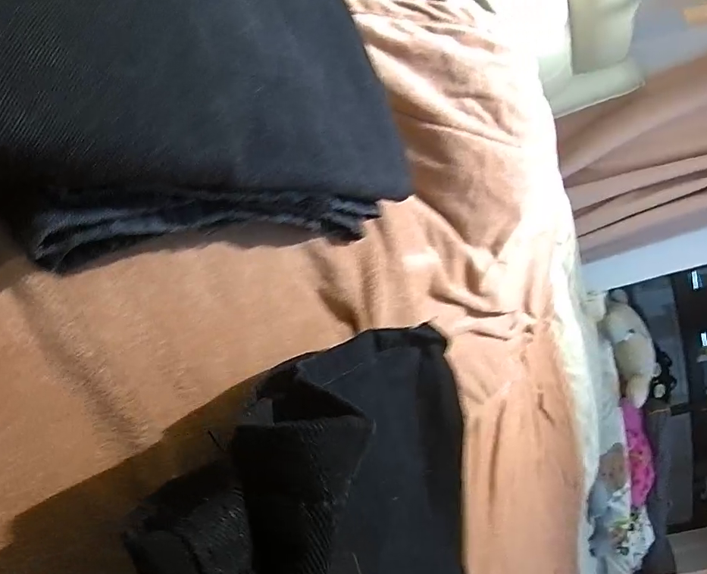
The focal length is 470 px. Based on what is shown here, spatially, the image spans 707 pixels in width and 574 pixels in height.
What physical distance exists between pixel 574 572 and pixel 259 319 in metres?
1.040

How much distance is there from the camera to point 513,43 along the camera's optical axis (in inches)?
16.59

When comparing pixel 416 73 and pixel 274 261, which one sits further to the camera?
pixel 416 73

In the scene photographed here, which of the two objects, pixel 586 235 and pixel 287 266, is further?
pixel 586 235

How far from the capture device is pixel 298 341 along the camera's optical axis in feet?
0.701

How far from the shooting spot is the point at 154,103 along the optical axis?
102 millimetres

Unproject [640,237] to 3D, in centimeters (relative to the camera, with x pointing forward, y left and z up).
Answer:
(138.4, -98.8, 22.0)

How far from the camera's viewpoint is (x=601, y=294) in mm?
1525

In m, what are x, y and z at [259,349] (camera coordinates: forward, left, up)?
(0.187, 0.038, -0.025)

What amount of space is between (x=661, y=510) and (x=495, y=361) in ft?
5.673

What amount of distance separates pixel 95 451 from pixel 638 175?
1.662 metres

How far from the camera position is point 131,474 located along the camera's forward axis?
0.359ft

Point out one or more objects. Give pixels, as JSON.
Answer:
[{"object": "pants", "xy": [270, 490]}]

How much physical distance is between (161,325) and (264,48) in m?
0.121

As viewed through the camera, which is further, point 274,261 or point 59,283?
point 274,261

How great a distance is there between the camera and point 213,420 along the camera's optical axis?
0.147 metres

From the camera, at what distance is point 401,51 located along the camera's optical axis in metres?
0.368

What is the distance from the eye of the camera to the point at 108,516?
0.098 m
